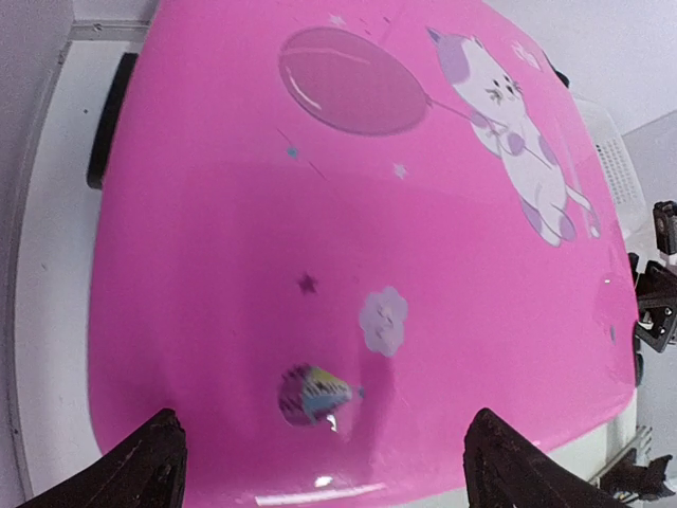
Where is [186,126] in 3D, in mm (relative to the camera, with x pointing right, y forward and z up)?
(-50, 115, 43)

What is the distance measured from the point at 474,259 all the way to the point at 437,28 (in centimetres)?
14.9

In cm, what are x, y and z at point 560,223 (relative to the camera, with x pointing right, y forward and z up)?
(13.5, 18.3, 1.5)

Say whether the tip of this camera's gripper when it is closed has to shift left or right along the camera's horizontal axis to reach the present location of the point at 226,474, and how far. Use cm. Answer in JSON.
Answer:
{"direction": "left", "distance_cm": 3.0}

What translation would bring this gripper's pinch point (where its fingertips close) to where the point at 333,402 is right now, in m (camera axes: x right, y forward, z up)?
(0.002, 0.014, 0.004)

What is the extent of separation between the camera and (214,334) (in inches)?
4.01

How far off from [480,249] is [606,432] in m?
0.728

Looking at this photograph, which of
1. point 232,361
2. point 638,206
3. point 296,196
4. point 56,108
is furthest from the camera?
point 638,206

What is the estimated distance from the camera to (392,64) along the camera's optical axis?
157mm

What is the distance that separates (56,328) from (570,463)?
0.761m

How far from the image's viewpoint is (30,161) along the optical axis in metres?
0.268

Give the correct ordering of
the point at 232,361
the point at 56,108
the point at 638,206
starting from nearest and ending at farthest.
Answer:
the point at 232,361, the point at 56,108, the point at 638,206

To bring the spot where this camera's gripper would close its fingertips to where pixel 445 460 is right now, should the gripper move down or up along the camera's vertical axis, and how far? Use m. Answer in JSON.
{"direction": "down", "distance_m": 0.027}

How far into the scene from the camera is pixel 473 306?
0.139 metres

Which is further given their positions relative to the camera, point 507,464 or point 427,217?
point 427,217

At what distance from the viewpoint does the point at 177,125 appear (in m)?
0.114

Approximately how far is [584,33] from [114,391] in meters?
0.642

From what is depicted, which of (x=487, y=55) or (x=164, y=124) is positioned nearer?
(x=164, y=124)

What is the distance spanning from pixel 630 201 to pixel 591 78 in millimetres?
299

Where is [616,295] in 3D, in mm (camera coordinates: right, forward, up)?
(207, 203, -34)

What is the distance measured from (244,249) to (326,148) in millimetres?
50

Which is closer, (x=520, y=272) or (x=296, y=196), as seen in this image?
(x=296, y=196)

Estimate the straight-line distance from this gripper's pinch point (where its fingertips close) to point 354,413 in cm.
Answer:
1.8

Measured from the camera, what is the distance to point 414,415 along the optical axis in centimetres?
11.6

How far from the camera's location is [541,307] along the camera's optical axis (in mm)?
157

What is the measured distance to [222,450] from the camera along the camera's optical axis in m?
0.092

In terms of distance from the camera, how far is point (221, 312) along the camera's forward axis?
0.342ft
